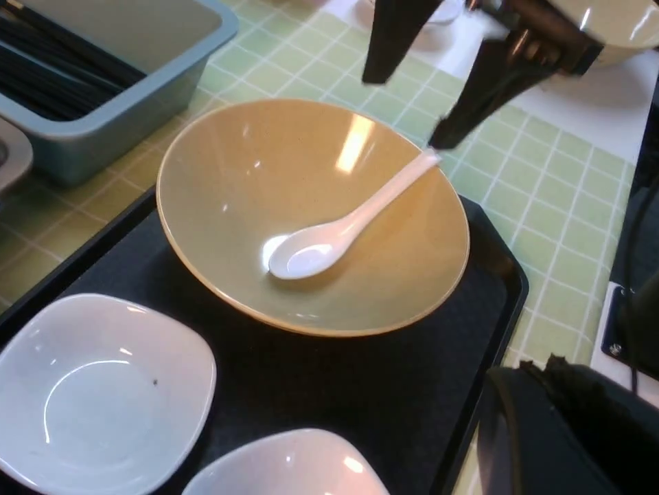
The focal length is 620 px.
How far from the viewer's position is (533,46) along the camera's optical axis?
0.32 m

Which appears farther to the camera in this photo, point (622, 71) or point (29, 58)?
point (622, 71)

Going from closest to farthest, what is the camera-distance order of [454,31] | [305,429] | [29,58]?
[305,429] → [29,58] → [454,31]

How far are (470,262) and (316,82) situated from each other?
27.6cm

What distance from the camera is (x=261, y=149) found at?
49.4cm

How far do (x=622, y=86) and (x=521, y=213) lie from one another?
0.34 metres

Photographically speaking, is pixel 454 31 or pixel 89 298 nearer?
pixel 89 298

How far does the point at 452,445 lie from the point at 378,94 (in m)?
0.41

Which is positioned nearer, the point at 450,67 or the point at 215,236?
the point at 215,236

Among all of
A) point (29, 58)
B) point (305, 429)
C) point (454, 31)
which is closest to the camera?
point (305, 429)

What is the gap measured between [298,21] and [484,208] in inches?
13.27

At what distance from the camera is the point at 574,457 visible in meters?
0.09

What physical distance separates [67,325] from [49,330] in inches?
0.42

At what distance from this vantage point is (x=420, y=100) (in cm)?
70.2

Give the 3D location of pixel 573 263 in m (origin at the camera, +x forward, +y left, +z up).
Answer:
(0.580, -0.224, -0.015)

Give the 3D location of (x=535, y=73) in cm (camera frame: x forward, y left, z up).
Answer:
(33.1, -10.7, 9.1)

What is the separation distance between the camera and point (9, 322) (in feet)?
1.29

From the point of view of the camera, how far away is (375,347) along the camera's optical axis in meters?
0.46

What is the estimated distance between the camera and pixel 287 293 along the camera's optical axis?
469 millimetres

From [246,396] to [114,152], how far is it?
23.6 centimetres

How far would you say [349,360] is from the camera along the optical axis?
0.45 m

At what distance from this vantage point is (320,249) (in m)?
0.48

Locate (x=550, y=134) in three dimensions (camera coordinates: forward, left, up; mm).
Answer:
(716, -249, 128)
